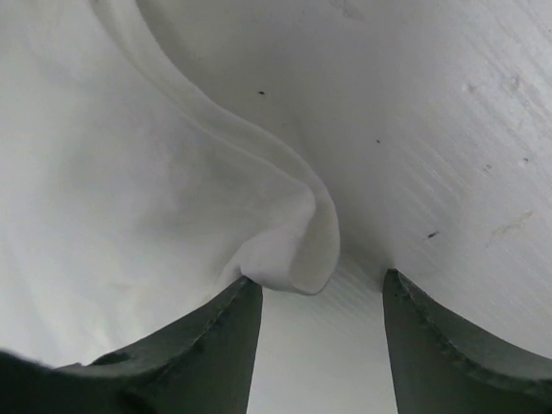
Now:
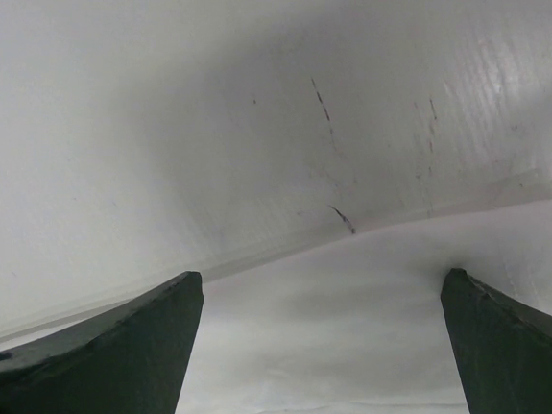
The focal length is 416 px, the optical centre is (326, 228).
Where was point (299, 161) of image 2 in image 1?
out of view
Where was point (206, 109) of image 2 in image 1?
out of view
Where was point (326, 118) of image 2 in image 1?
out of view
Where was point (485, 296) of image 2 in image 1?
on the gripper
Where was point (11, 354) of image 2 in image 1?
on the gripper
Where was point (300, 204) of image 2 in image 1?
out of view
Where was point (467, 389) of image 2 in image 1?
on the gripper
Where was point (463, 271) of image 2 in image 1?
on the gripper
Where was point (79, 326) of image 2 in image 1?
on the gripper
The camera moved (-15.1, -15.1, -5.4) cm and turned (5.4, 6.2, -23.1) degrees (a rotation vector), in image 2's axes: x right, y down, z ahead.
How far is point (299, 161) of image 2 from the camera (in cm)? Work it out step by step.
Match in image 1: out of view, so can't triangulate
Estimated depth ≈ 14.7 cm
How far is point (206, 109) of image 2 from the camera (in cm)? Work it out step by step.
Match in image 1: out of view, so can't triangulate
Estimated depth ≈ 14.7 cm
